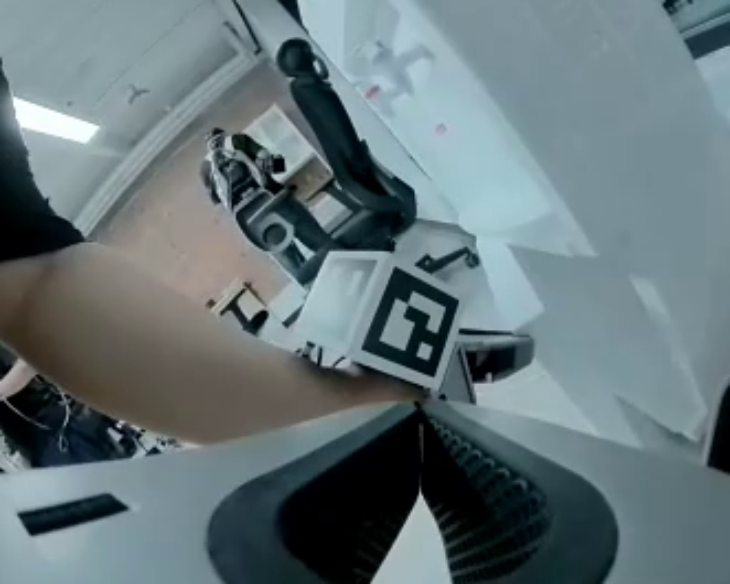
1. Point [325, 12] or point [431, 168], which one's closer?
point [325, 12]
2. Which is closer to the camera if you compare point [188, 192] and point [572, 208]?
point [572, 208]
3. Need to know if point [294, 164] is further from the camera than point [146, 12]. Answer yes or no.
yes
